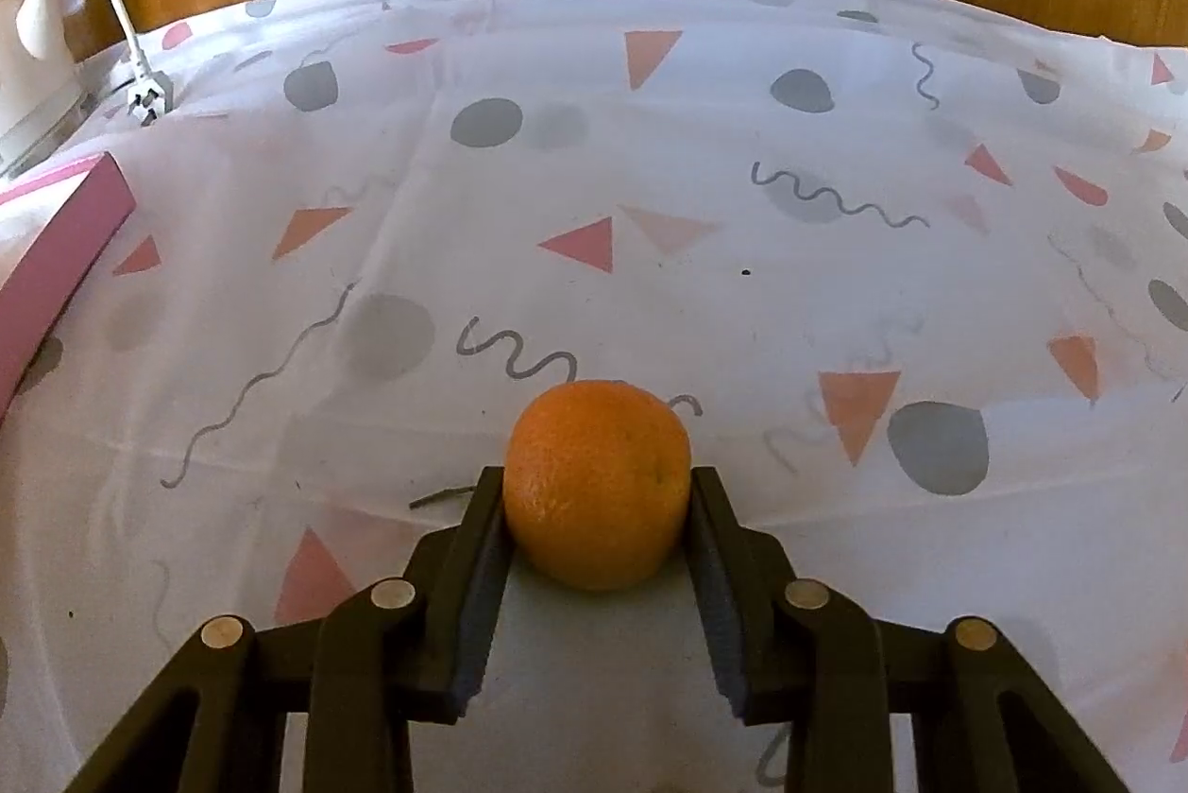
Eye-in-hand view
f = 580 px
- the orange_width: 3.5 cm.
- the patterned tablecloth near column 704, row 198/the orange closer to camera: The orange.
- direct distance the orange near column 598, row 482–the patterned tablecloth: 12.4 cm.
